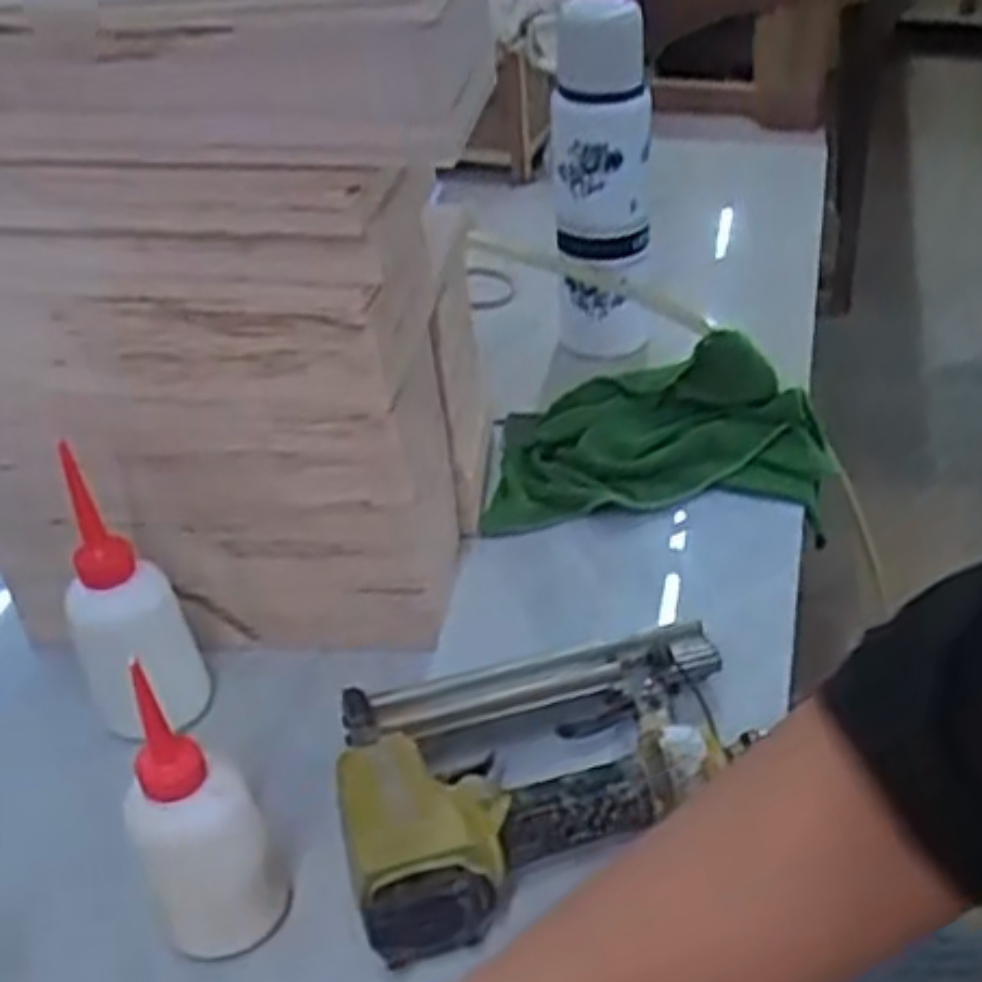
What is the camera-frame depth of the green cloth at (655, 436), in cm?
85.6
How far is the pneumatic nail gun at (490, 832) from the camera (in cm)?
64.1
